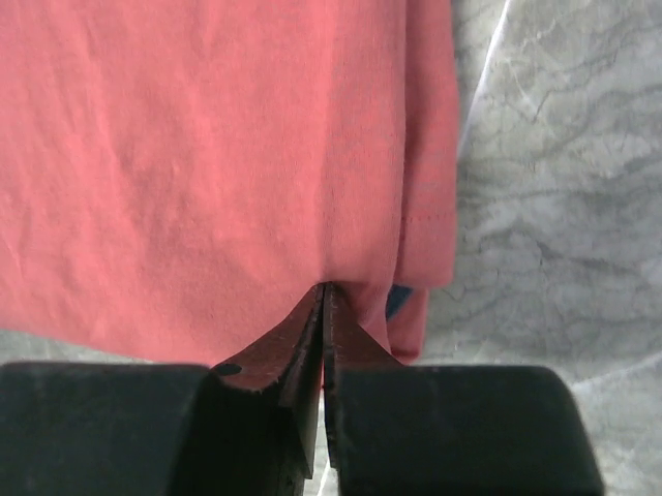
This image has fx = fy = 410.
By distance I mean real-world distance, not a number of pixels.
For the log: distance between the spot at pixel column 65, row 141 and the spot at pixel column 372, row 22? Round it.

13 cm.

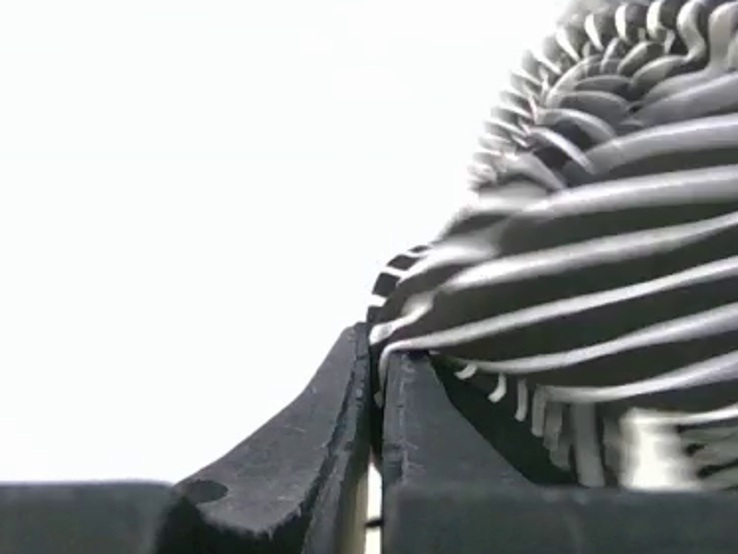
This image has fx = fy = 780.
For the log: distance between the spot at pixel column 307, row 473 and the spot at pixel column 277, row 341? Round it.

23 cm.

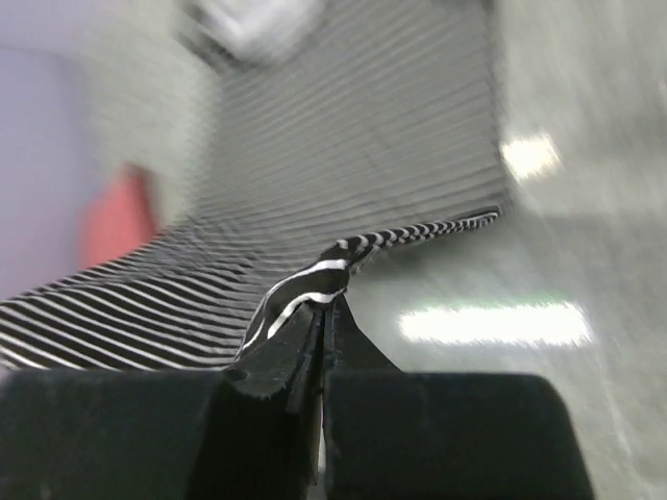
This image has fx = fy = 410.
For the log: distance between the spot at pixel column 258, row 20 and the spot at pixel column 91, row 148? Round it.

52 cm.

